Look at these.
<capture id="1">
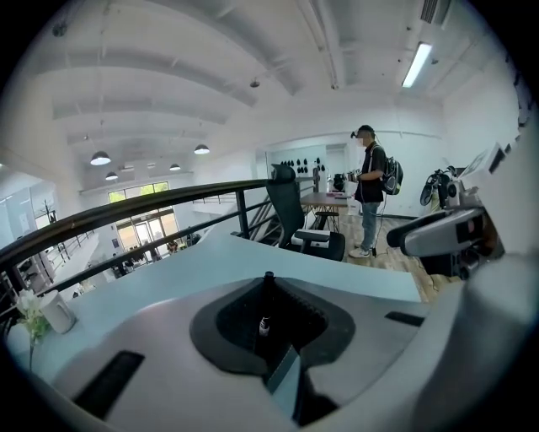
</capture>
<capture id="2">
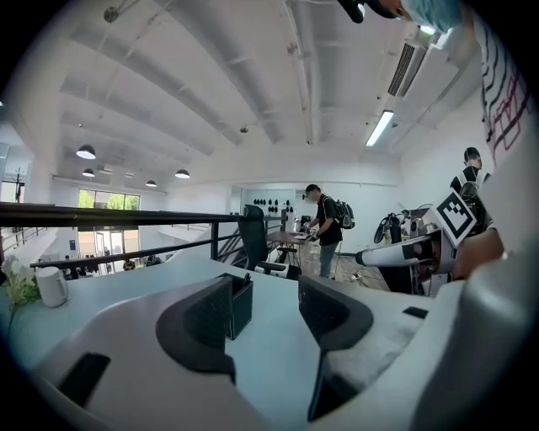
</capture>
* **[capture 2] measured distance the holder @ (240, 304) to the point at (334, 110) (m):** 3.9
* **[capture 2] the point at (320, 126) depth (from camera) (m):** 3.1
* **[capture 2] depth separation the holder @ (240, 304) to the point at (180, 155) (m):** 4.5
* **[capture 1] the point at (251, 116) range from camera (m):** 4.1
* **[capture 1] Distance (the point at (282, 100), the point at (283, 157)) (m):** 2.5
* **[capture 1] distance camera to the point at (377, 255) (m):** 1.5
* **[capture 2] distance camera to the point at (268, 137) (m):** 3.8
